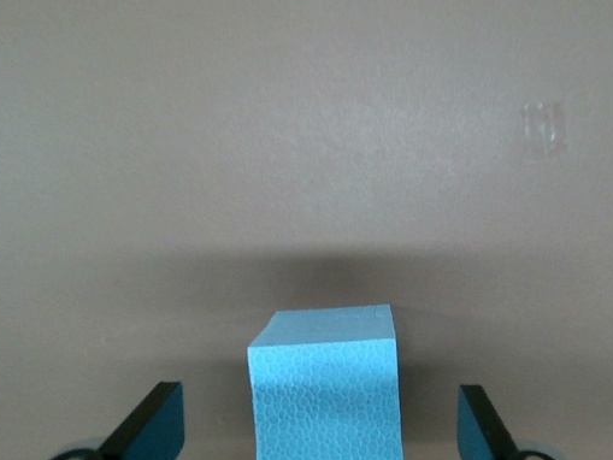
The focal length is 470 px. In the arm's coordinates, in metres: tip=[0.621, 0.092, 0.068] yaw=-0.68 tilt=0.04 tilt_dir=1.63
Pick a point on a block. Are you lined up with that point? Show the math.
Block: at (325, 411)
Where the gripper would land: (328, 367)
Gap right in the picture ~ -0.001 m
Gap up in the picture ~ -0.018 m
Picture right, in the arm's axes = (cos(yaw), sin(yaw)) = (cos(-0.68), sin(-0.68)) = (0.778, -0.629)
Picture up, in the arm's axes = (-sin(yaw), cos(yaw)) = (0.629, 0.778)
Move = gap right * picture right + gap up * picture up = -0.001 * (0.778, -0.629) + (-0.018) * (0.629, 0.778) = (-0.012, -0.013) m
Goal = tip + move = (0.621, 0.092) + (-0.012, -0.013) = (0.609, 0.079) m
Distance to move = sqrt((-0.012)**2 + (-0.013)**2) = 0.018 m
Lined up (within 0.02 m)? 0.018 < 0.02, so yes
